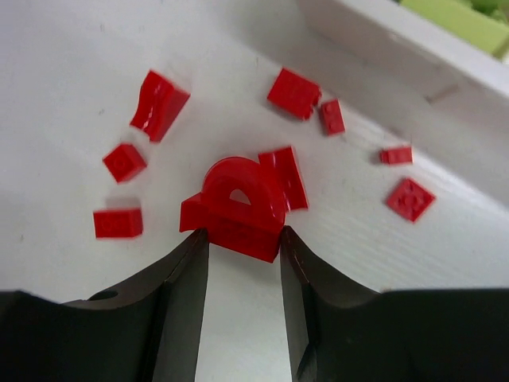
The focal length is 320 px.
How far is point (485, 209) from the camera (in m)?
0.143
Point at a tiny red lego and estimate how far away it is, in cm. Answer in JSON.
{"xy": [296, 95], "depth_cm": 14.0}
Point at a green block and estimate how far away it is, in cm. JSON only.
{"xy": [487, 33], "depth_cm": 9.0}
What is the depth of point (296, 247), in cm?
11.3
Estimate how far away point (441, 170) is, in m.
0.145
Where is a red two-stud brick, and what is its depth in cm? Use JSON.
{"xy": [124, 162], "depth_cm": 16.5}
